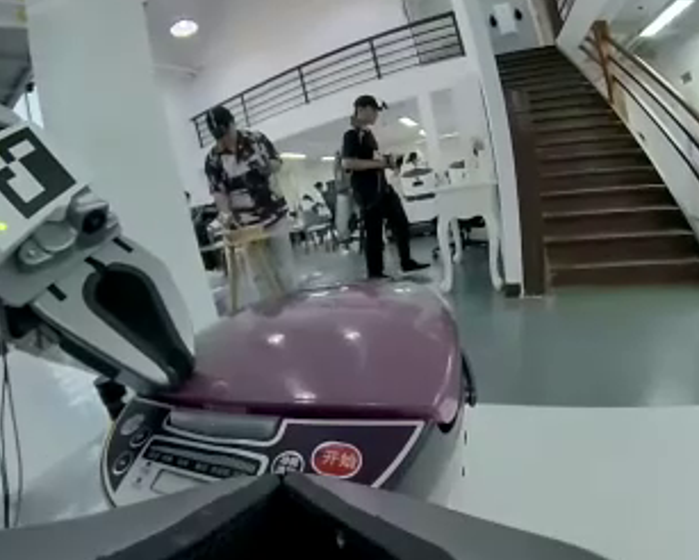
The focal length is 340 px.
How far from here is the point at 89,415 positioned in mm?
852

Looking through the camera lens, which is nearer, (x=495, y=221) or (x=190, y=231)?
(x=190, y=231)

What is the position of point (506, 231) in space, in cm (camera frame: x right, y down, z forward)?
(103.4, -32.6, 223.4)

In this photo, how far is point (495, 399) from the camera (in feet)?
4.402

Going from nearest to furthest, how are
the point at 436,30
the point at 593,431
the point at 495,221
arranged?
the point at 593,431
the point at 495,221
the point at 436,30

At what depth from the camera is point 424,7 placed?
569.1 cm

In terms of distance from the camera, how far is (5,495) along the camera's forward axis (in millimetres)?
480

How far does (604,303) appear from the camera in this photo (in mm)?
1908

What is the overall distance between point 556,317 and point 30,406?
2606mm

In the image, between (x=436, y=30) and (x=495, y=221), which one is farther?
(x=436, y=30)

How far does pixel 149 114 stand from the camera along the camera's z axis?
29.12 inches

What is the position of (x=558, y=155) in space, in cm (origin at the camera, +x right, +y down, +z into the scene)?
(199.2, -117.2, 303.5)

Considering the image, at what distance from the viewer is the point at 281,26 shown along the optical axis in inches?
240.51

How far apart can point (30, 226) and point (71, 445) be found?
971 millimetres

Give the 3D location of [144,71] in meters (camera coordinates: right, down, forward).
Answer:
(-0.505, -0.558, 0.723)

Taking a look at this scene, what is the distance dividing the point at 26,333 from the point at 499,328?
80.82 inches

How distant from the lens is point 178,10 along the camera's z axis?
5.348 metres

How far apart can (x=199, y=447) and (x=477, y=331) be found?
197.2 cm

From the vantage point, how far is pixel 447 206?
98.46 inches

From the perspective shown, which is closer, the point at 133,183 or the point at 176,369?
the point at 176,369

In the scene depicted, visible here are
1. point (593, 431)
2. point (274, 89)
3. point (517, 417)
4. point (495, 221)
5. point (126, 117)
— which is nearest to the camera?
point (593, 431)

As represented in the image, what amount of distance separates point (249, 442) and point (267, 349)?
8.4 centimetres

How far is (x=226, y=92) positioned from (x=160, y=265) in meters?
8.092
